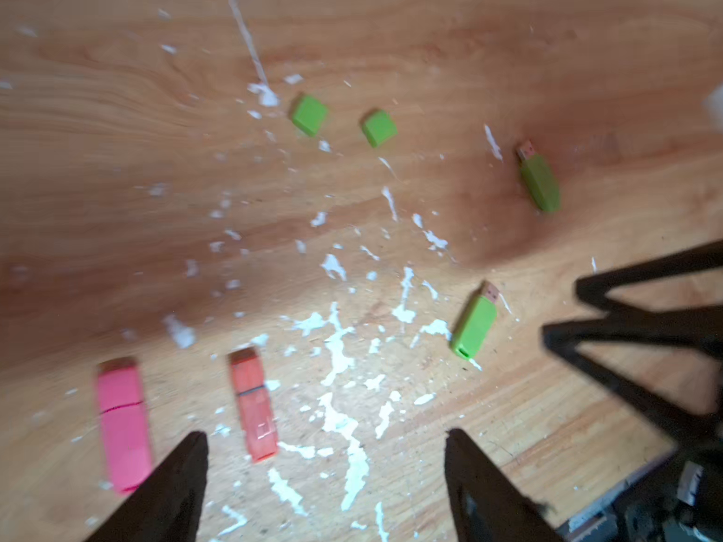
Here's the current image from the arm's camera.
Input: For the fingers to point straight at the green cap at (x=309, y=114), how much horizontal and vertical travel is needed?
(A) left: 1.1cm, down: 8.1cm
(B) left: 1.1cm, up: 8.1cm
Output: B
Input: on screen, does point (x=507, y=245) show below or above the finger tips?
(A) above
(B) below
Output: A
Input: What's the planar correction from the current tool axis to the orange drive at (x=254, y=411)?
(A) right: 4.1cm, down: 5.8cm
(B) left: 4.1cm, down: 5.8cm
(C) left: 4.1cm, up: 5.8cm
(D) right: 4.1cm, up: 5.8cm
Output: B
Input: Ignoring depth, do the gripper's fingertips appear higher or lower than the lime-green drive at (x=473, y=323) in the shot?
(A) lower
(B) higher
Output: A
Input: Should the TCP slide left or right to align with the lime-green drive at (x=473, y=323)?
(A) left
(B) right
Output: B
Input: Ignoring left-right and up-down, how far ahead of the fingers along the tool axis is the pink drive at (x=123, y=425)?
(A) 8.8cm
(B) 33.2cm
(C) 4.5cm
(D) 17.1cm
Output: C
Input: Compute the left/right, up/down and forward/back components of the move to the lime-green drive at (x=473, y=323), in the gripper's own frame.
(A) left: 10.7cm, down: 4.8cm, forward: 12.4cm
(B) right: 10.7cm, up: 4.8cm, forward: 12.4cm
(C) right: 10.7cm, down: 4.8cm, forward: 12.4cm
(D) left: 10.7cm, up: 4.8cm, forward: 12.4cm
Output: C
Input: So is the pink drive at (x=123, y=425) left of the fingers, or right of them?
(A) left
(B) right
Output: A
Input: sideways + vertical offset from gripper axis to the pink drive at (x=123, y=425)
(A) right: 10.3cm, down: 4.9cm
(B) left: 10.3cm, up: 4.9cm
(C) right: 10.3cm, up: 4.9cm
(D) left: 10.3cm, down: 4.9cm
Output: D
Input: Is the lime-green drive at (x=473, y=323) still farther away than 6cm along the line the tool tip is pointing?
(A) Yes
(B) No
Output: A
